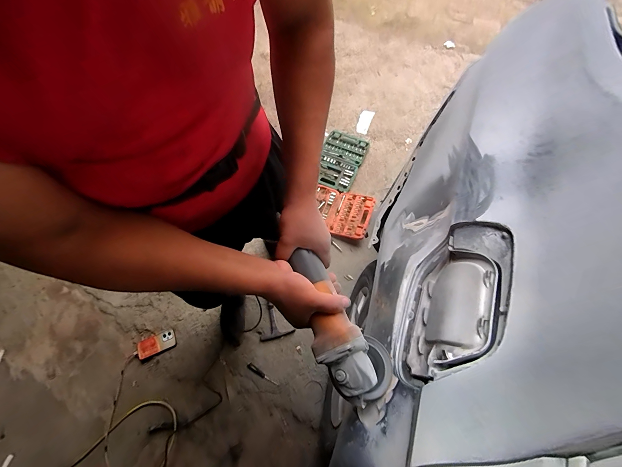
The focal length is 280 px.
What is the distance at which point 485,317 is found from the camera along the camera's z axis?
376 millimetres

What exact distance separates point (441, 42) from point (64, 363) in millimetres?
3067

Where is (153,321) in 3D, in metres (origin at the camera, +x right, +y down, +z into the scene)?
(-0.720, 0.403, 1.288)

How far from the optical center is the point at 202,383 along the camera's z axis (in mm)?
1162

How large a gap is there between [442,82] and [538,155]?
6.179 ft

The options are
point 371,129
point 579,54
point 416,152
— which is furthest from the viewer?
point 371,129

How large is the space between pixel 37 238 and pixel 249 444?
1125mm

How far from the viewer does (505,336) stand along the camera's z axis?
348 millimetres

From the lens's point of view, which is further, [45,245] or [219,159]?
[219,159]

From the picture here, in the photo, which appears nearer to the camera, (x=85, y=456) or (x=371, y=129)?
(x=85, y=456)

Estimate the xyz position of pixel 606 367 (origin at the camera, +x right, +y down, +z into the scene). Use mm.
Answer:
(279, 127, 266)

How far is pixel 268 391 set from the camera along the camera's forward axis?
116.0cm

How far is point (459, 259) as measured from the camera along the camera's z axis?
0.446 metres

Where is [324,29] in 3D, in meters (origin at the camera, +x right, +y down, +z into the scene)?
(0.018, -0.268, 0.372)

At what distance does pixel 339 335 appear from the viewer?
0.406 metres

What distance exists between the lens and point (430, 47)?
2.110 metres

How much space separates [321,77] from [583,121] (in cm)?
39.5

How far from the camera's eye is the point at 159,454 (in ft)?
3.484

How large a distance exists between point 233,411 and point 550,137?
128.7 centimetres

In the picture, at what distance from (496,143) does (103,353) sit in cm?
159.4

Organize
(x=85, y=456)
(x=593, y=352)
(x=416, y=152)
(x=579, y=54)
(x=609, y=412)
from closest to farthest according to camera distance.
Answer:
(x=609, y=412) < (x=593, y=352) < (x=579, y=54) < (x=416, y=152) < (x=85, y=456)

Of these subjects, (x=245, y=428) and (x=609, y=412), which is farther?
(x=245, y=428)

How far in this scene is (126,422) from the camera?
108.7 cm
